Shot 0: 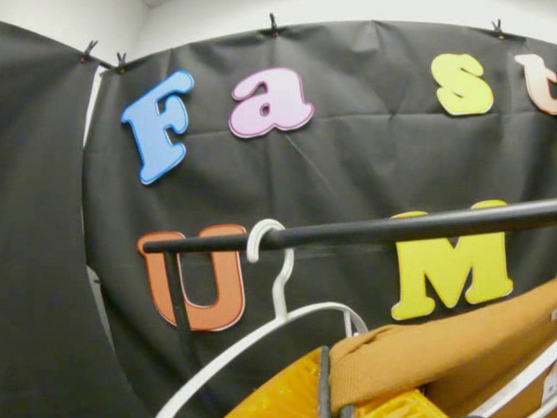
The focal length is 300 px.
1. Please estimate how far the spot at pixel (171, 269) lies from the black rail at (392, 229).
23.8 cm.
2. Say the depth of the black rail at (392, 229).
16.2 cm.
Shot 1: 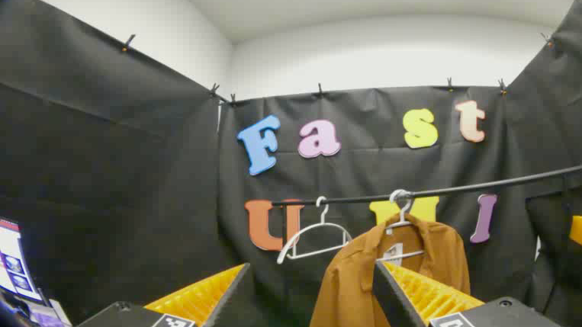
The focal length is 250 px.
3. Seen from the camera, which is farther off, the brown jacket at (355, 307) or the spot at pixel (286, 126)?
The spot at pixel (286, 126).
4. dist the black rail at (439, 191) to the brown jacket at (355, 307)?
33.3 cm.
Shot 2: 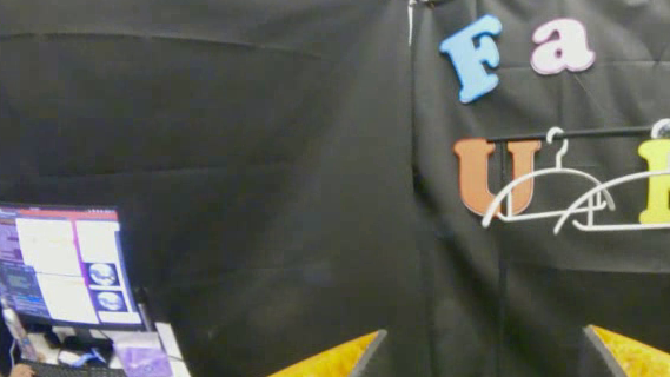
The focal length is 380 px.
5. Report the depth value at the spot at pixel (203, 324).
82.1 cm.
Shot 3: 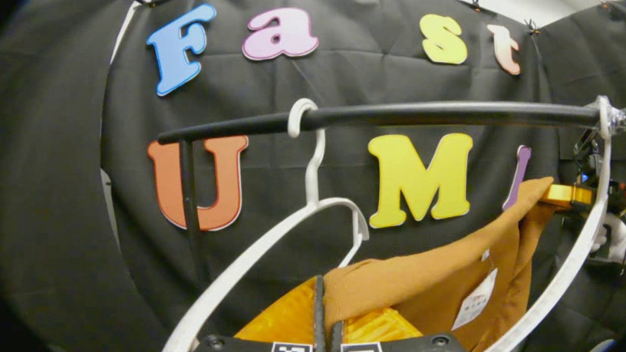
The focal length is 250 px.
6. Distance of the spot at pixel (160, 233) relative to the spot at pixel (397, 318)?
68.9 cm.
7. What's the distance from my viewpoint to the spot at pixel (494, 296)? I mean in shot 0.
55.4 cm.
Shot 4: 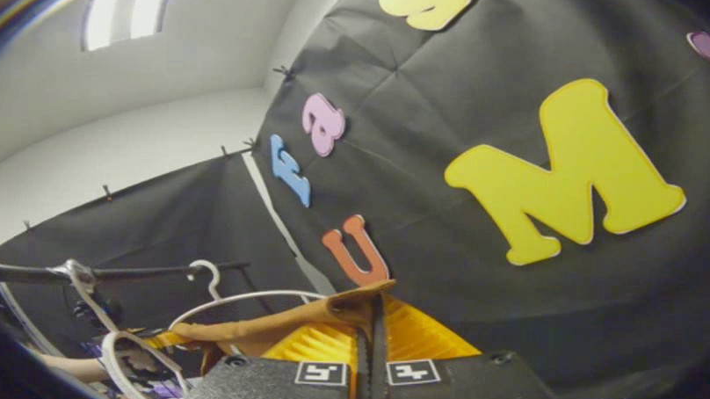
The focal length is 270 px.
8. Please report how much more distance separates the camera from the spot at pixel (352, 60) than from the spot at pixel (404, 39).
13.8 cm.
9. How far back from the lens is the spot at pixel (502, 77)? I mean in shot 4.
33.6 cm.
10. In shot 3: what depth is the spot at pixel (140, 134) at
55.0 cm.
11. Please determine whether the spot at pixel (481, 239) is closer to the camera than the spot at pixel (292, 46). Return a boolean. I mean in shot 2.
False
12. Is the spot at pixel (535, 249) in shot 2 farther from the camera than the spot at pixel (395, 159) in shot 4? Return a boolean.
True
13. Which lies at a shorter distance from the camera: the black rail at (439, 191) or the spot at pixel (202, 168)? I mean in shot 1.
The black rail at (439, 191).
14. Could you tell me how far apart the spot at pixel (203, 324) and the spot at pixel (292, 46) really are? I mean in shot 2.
81.4 cm.
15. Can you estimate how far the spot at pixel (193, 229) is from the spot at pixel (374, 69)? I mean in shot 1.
163.1 cm.
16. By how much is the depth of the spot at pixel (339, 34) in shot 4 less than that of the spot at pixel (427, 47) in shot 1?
96.0 cm.
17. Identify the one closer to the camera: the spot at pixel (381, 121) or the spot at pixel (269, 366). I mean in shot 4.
The spot at pixel (269, 366).
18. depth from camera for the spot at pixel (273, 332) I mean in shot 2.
92.1 cm.
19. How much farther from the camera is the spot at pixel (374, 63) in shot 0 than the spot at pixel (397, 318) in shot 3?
57.0 cm.
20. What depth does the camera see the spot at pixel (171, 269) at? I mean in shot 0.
30.4 cm.
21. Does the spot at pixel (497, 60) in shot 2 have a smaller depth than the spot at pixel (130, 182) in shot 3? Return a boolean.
False
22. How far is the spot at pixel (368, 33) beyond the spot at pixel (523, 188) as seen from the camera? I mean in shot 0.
10.3 cm.
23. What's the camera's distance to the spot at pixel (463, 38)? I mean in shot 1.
145.6 cm.
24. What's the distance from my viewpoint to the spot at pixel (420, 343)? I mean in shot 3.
5.9 cm.
